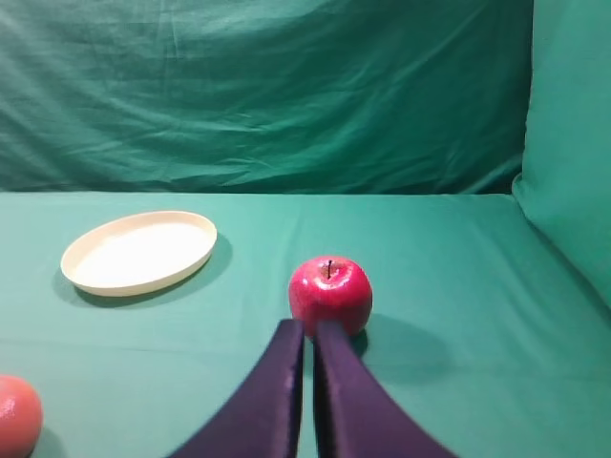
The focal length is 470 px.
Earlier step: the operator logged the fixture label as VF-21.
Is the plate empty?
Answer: Yes, there is nothing on the plate.
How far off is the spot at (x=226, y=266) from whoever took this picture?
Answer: Looks like 575 millimetres.
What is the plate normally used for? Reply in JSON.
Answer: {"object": "plate", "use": "holding or serving food"}
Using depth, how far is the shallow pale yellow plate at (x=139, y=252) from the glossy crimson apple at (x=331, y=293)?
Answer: roughly 316 millimetres
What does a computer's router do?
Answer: Forwards data between networks
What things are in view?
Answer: There are two red apples, a pale cream plate, a green surface with a green backdrop, and dark gripper fingers.
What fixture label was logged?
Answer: The logged fixture label was VF-21.
